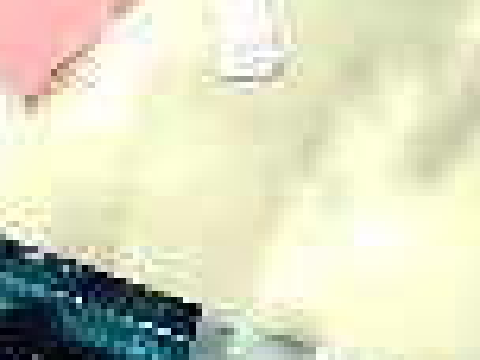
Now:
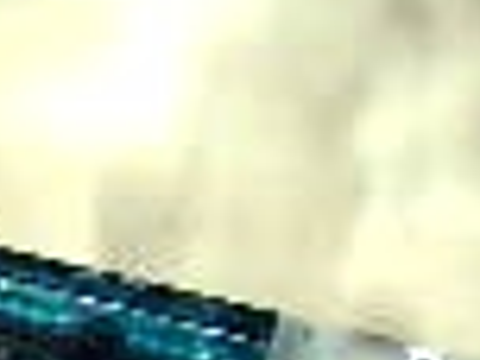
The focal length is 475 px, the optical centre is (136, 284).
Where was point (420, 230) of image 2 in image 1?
[339, 248]
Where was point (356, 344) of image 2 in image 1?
[270, 345]
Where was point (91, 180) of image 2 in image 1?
[48, 166]
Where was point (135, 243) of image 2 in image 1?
[81, 230]
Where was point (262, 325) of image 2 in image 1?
[186, 321]
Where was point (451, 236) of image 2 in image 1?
[367, 257]
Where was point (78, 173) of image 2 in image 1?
[37, 158]
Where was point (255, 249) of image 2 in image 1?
[189, 248]
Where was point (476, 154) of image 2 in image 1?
[398, 186]
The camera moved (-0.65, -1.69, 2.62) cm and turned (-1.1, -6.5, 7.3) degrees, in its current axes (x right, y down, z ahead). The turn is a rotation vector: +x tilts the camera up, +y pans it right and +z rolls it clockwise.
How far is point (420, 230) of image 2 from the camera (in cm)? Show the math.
Same point in image 1: (339, 248)
Lens distortion: too large to triangulate
Estimated depth ≈ 26.8 cm
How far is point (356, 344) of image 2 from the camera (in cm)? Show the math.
Same point in image 1: (270, 345)
Lens distortion: too large to triangulate
Estimated depth ≈ 31.9 cm
